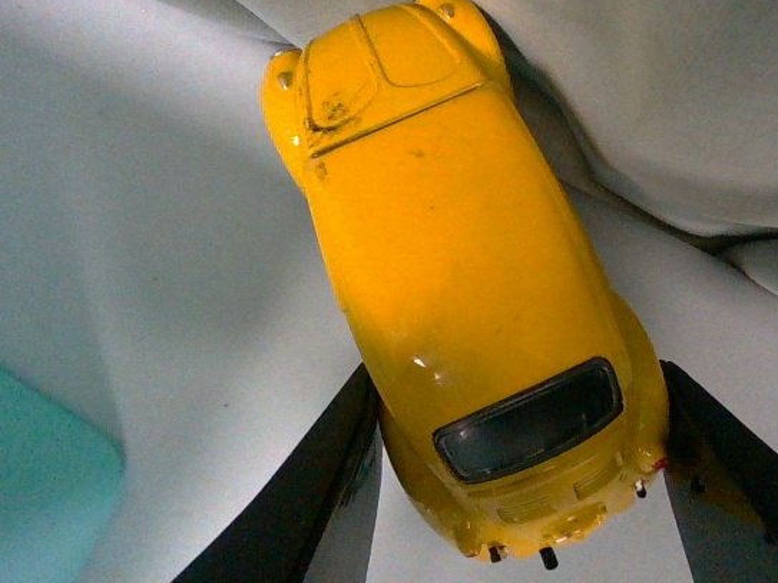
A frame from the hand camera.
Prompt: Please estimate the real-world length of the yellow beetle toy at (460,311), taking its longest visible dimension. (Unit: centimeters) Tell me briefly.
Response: The longest side of the yellow beetle toy at (460,311) is approximately 8.3 cm.

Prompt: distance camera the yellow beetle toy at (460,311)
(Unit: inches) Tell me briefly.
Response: From the viewpoint of this photo, the yellow beetle toy at (460,311) is 2.9 in away.

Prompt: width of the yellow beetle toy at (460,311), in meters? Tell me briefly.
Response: The breadth of the yellow beetle toy at (460,311) is about 0.034 m.

